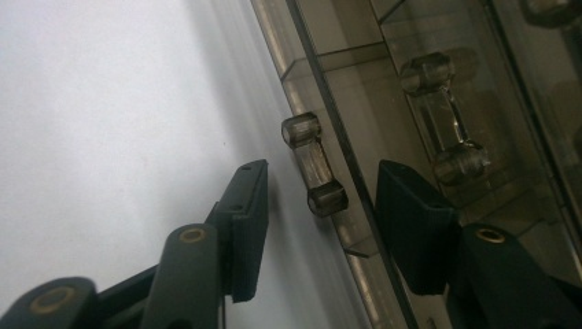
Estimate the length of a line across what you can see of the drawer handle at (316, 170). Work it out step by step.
True size ≈ 3.4 cm
Edges: (295, 115), (332, 212)
Size in the image = √((332 - 295)² + (212 - 115)²) = 104 px
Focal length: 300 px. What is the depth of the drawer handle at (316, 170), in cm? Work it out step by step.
Distance = focal length · true size / size in the image = 300 · 3.4 / 104 = 9.8 cm
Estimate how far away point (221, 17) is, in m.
0.117
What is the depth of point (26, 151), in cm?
9.1
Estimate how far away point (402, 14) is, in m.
0.085
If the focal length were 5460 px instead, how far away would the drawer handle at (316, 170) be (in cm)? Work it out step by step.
Distance = focal length · true size / size in the image = 5460 · 3.4 / 104 = 178.5 cm
